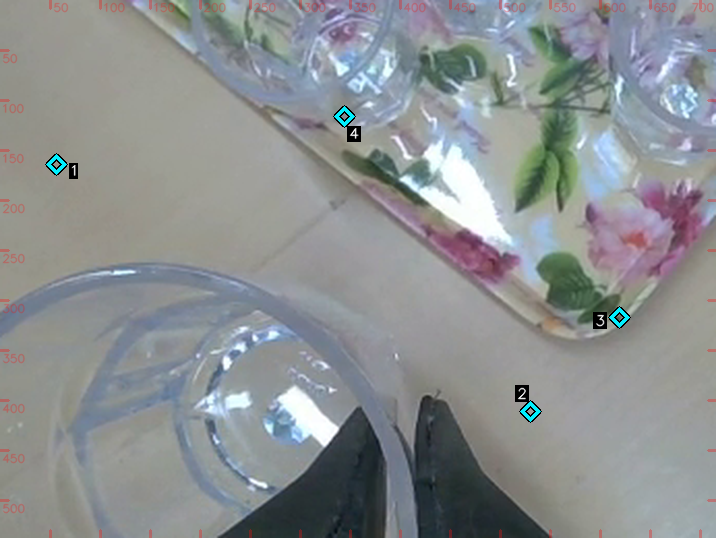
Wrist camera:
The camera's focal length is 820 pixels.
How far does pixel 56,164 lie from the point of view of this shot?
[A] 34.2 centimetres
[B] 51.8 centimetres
[A]
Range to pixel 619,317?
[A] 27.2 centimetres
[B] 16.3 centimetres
[A]
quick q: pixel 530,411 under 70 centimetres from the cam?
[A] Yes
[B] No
[A]
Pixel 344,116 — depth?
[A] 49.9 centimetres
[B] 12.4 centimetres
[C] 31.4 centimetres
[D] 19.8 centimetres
[C]
